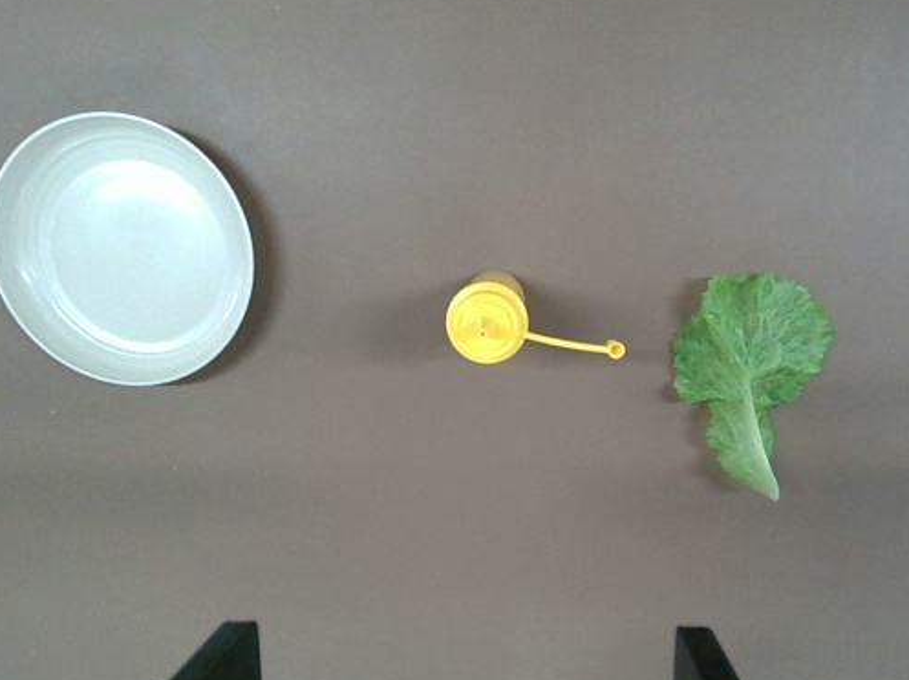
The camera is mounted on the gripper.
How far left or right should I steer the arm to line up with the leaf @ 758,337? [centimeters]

19.3 centimeters to the right.

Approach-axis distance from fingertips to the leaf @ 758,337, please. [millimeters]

374 millimeters along the approach axis.

